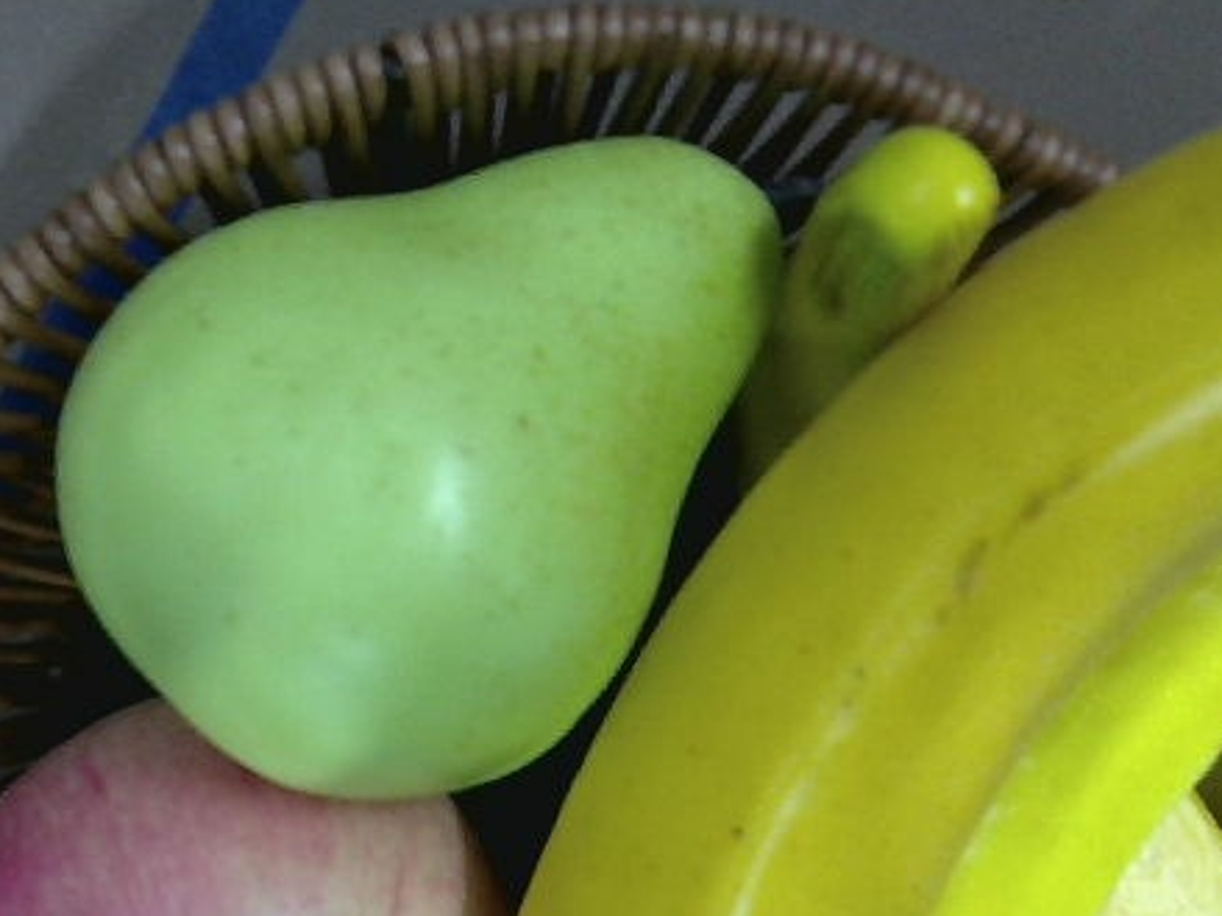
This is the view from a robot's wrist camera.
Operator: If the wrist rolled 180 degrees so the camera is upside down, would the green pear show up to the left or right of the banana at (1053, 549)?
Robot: Right.
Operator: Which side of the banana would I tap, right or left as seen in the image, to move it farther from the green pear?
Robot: Left.
